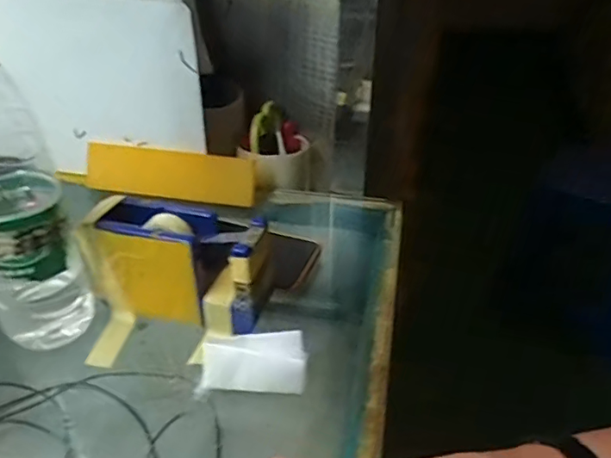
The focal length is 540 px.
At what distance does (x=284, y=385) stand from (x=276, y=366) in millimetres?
17

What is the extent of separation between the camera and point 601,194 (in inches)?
49.96

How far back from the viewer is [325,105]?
62.3 cm

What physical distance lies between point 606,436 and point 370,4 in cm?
40.6

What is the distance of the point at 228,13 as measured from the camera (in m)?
0.633

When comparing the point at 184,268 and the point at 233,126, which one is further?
the point at 233,126

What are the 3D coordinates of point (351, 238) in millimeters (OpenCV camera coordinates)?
(51, 10, 600)

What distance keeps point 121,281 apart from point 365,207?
0.272 meters

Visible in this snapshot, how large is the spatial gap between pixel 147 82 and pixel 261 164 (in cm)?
14.1

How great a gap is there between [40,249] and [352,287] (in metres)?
0.396

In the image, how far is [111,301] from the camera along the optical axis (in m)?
0.423

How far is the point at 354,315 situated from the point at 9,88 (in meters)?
0.463

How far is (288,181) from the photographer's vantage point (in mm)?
602

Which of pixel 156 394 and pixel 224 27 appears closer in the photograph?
pixel 156 394

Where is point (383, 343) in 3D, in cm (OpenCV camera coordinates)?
(5.9, 8.7, 40.6)

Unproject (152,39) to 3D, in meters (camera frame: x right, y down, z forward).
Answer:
(-0.144, -0.179, 0.510)

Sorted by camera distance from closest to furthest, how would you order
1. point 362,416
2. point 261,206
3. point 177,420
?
1. point 362,416
2. point 177,420
3. point 261,206

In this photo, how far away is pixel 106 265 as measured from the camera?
0.404m

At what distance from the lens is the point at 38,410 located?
1.748 feet

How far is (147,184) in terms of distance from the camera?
2.002 feet

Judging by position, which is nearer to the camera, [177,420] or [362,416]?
[362,416]

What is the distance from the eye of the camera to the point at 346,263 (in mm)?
639

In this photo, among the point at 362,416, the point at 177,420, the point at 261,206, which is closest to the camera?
the point at 362,416
